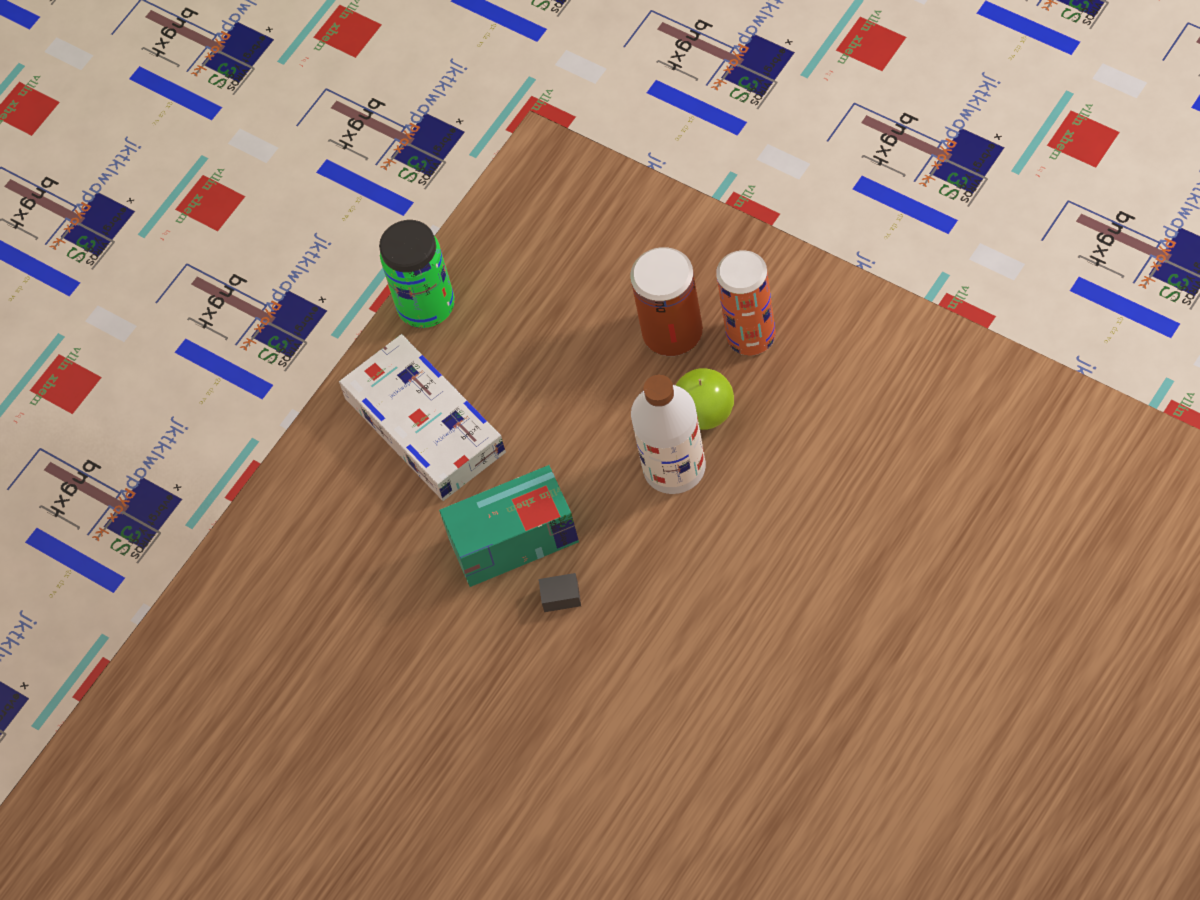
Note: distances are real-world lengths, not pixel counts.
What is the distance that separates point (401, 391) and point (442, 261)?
0.481 feet

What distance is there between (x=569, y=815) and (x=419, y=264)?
0.616 metres

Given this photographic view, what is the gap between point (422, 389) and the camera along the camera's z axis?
3.503m

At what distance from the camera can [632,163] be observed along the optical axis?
3661 mm

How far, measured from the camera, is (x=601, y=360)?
354.0 cm

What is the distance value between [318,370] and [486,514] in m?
0.979

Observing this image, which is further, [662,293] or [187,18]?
[187,18]

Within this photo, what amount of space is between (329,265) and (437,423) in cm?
96.1

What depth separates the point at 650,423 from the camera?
3.344 meters

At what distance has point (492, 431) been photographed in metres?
3.468

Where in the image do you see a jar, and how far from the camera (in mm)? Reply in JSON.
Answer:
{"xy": [416, 273], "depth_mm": 3490}

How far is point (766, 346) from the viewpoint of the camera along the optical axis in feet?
11.518

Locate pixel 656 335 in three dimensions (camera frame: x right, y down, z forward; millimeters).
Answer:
(60, -122, 3495)

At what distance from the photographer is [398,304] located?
139.98 inches

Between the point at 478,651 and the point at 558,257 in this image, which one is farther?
the point at 558,257

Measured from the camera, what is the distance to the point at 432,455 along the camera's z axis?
11.358 ft

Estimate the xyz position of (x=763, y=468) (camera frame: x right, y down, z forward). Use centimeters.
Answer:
(17.2, 1.9, 345.2)

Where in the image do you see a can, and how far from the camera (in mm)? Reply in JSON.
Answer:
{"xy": [746, 302], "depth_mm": 3423}

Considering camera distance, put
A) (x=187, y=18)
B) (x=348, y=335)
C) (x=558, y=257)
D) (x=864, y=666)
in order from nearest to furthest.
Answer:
1. (x=864, y=666)
2. (x=558, y=257)
3. (x=348, y=335)
4. (x=187, y=18)
